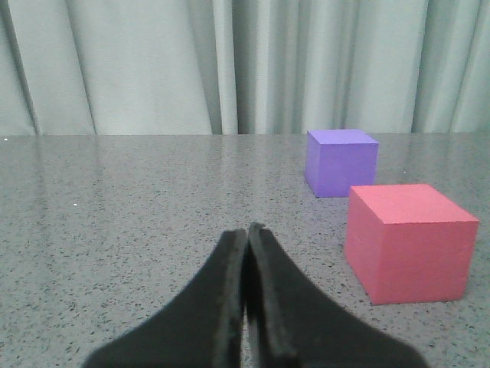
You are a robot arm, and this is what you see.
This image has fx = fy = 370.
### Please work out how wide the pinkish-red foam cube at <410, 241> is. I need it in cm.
Just about 8.6 cm.

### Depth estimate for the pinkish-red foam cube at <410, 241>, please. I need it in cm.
Somewhere near 23.0 cm.

